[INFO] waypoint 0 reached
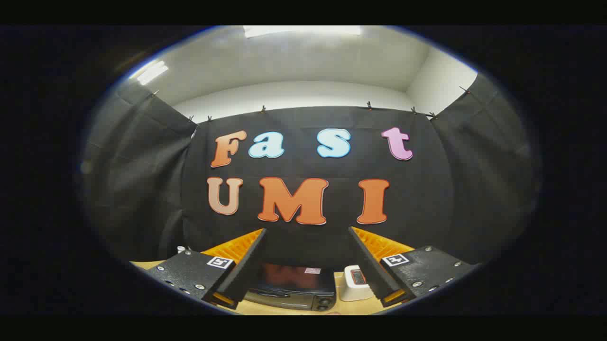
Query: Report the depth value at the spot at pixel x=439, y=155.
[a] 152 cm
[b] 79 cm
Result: b
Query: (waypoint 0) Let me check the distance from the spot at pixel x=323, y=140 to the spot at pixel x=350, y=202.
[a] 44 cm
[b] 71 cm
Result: a
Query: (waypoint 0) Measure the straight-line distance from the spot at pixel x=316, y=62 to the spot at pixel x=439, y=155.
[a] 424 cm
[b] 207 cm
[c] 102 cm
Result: b
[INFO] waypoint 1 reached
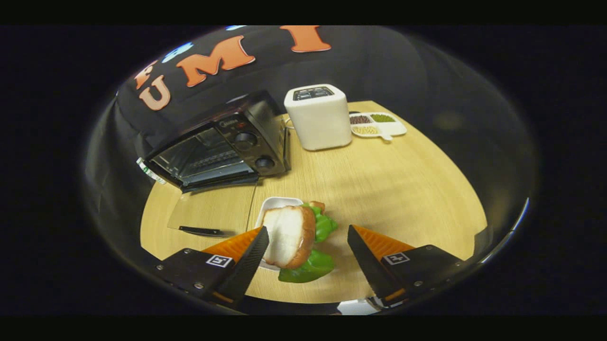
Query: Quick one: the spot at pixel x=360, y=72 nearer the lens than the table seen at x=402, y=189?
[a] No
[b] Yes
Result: a
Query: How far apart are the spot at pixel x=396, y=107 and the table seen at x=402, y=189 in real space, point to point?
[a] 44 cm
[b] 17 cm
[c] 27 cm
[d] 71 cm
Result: d
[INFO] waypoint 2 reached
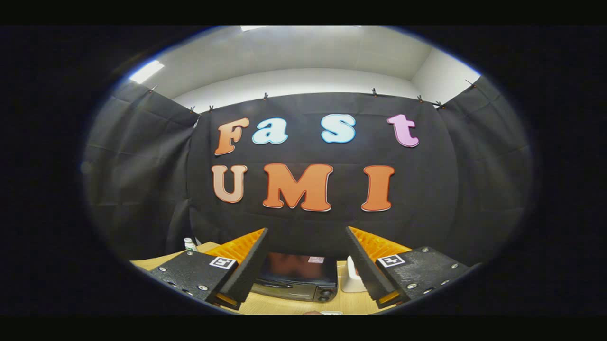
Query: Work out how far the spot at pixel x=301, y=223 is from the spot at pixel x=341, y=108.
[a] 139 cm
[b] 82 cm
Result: b
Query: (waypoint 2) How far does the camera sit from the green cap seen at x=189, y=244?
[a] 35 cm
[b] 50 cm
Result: b
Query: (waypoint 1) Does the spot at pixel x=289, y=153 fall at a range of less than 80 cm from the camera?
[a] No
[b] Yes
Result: b
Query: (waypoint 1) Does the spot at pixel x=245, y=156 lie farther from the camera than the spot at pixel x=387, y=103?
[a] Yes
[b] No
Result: b
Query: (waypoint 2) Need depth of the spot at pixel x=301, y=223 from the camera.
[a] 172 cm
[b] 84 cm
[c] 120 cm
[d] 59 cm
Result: b
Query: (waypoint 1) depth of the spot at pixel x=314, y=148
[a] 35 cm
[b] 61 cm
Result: a
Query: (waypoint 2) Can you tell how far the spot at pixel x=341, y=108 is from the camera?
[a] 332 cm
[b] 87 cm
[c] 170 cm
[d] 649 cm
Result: b
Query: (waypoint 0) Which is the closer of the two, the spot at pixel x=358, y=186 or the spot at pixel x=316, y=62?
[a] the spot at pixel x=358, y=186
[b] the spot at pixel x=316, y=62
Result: a
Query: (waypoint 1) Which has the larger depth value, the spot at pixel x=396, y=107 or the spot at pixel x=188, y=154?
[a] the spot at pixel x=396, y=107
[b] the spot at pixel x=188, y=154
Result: a
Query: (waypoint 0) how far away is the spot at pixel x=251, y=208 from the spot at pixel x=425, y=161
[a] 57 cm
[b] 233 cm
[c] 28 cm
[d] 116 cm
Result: d
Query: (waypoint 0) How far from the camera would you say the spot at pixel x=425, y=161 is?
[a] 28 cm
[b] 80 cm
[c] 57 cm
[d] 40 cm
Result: b
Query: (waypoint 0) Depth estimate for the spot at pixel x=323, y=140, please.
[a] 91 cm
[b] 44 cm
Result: a
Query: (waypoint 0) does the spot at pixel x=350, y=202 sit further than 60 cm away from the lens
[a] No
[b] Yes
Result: b
